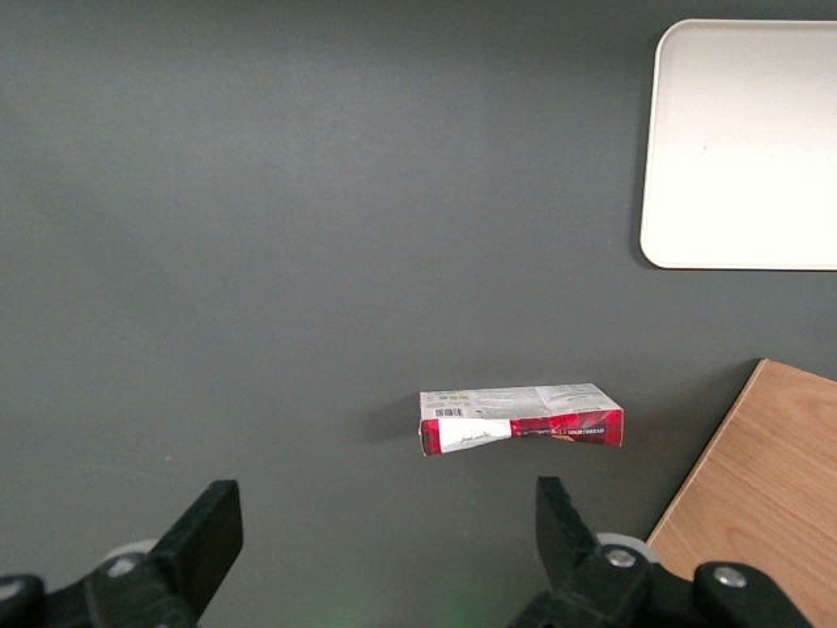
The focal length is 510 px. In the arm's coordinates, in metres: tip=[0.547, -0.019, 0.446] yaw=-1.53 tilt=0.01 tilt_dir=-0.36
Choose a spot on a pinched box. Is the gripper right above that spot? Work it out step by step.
Pinched box: at (461, 419)
Spot straight below the gripper: (408, 307)
Offset right in the image: about 0.054 m
Offset up in the image: about -0.105 m
Image right, in the arm's axes = (cos(yaw), sin(yaw)) = (cos(-1.53), sin(-1.53)) = (0.041, -0.999)
Image up, in the arm's axes = (-sin(yaw), cos(yaw)) = (0.999, 0.041)
Move = offset right * image right + offset up * image up = 0.054 * (0.041, -0.999) + (-0.105) * (0.999, 0.041) = (-0.103, -0.058) m
Target = tip + move = (0.547, -0.019) + (-0.103, -0.058) = (0.444, -0.077) m
Distance to move = sqrt((-0.103)^2 + (-0.058)^2) = 0.118 m
Lined up (within 0.02 m)? 0.118 >= 0.02, so no
